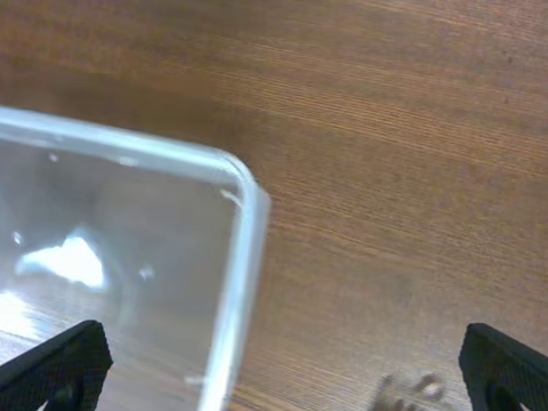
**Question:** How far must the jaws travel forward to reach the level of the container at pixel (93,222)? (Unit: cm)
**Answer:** 24.2

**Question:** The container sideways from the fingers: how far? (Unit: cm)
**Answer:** left 18.2

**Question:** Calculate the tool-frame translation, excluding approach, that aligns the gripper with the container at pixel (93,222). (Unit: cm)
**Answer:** left 18.2, down 9.1

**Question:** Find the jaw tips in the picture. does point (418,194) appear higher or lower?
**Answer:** higher

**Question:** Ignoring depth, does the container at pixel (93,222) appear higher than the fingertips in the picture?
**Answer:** yes

